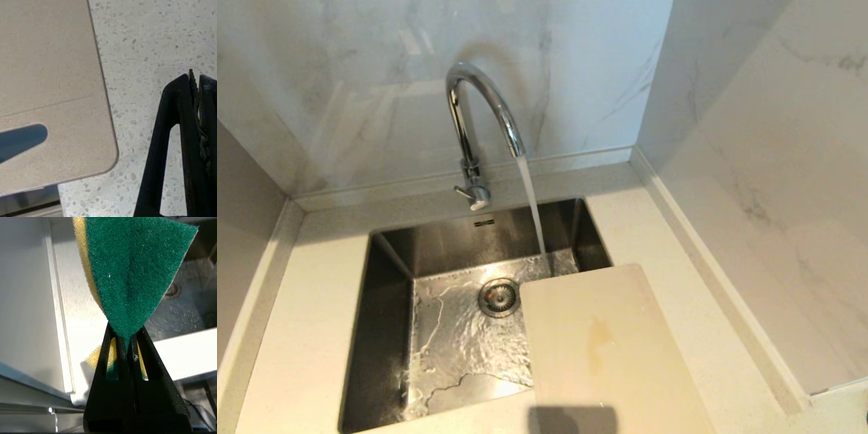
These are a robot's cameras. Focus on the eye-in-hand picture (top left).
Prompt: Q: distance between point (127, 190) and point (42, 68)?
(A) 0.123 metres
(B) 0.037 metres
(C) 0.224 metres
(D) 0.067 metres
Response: A

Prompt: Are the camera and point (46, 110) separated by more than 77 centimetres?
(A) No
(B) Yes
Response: A

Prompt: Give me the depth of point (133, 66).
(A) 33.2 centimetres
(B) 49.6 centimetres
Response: A

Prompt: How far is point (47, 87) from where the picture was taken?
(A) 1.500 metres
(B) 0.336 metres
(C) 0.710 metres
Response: B

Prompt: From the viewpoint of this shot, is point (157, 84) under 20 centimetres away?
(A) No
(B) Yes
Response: A

